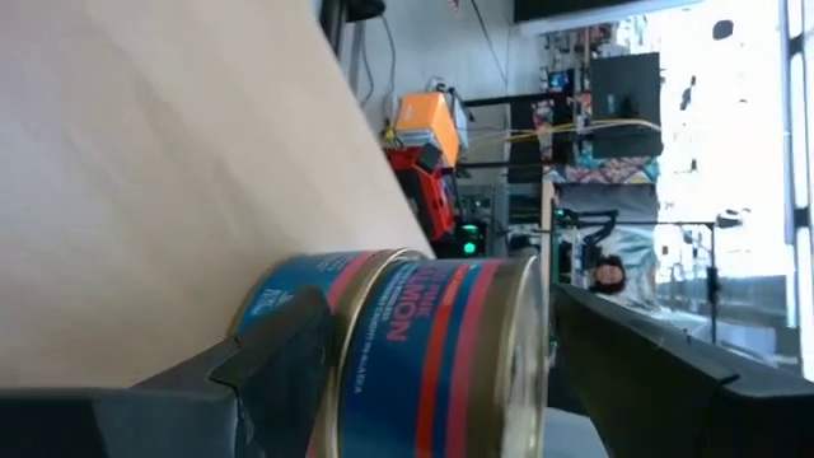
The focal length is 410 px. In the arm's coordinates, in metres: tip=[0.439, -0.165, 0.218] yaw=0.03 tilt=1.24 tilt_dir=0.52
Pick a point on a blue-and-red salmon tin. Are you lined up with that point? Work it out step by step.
Blue-and-red salmon tin: at (445, 364)
Spot straight below the gripper: (453, 302)
Gap right in the image ~ -0.012 m
Gap up in the image ~ -0.014 m
Image right, in the arm's axes = (cos(yaw), sin(yaw)) = (cos(0.03), sin(0.03)) = (1.000, 0.030)
Image up, in the arm's axes = (-sin(yaw), cos(yaw)) = (-0.030, 1.000)
Move = gap right * image right + gap up * image up = -0.012 * (1.000, 0.030) + (-0.014) * (-0.030, 1.000) = (-0.012, -0.014) m
New position = tip + move = (0.439, -0.165) + (-0.012, -0.014) = (0.427, -0.179) m
Distance to move = sqrt((-0.012)**2 + (-0.014)**2) = 0.018 m
Lined up (within 0.02 m)? 0.018 < 0.02, so yes
